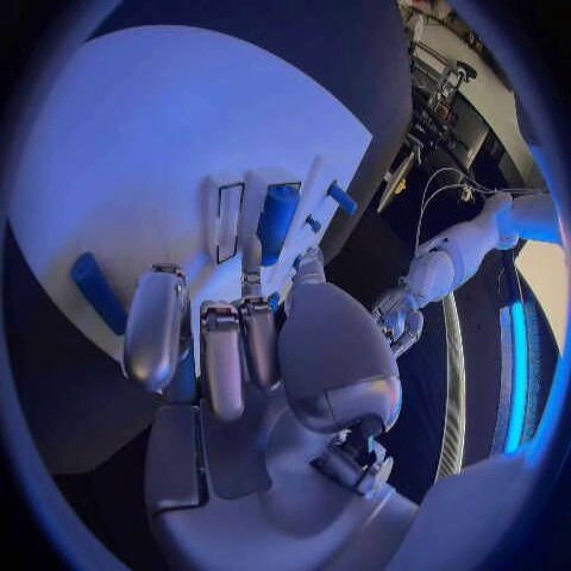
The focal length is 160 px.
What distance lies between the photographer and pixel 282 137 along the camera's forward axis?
0.10 meters

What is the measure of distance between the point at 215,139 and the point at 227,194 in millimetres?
28

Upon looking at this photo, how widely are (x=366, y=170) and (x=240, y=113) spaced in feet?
1.12

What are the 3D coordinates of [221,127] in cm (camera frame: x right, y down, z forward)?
(-3.4, -7.0, 6.9)

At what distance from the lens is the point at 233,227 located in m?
0.11

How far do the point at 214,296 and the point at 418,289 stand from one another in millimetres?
376

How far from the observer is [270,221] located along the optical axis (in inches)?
4.61

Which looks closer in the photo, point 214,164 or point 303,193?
point 214,164

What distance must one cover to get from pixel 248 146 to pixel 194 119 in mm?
40

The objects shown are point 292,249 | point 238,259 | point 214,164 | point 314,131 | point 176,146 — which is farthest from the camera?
point 292,249

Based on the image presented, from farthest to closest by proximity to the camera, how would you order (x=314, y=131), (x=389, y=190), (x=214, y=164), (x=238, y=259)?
1. (x=389, y=190)
2. (x=238, y=259)
3. (x=314, y=131)
4. (x=214, y=164)

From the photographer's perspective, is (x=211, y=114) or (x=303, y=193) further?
(x=303, y=193)

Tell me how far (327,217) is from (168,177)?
276mm

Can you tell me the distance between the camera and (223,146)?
78 millimetres

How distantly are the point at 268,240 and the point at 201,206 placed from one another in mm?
57

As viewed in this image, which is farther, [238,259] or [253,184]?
[238,259]

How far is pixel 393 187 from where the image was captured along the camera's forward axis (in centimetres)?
124.7

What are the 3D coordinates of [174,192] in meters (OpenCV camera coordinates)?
(-0.061, -0.041, 0.072)

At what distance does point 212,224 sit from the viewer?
100mm

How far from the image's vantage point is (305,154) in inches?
5.21

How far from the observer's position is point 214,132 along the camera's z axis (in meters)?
0.07

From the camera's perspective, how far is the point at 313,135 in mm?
122

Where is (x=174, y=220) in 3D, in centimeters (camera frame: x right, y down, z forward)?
(-6.6, -3.1, 8.2)
